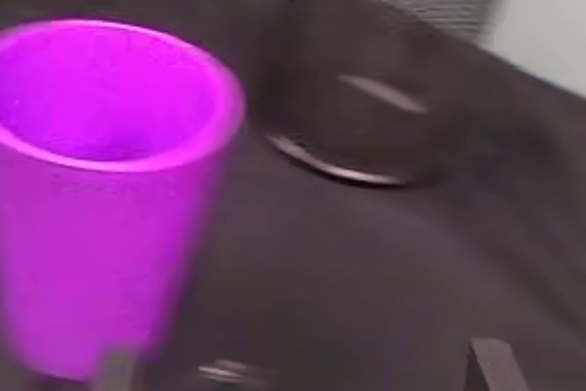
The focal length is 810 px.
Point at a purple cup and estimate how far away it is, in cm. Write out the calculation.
Pixel: (99, 121)
Opposite edges: (84, 20), (146, 352)
Size in the image = √((146 - 84)² + (352 - 20)²) = 338 px
Real size ≈ 9.1 cm
Distance = focal length × real size / size in the image = 810 × 9.1 / 338 = 21.8 cm
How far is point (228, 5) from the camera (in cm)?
42.3
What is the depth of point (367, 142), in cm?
30.7
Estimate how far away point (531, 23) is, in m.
0.716
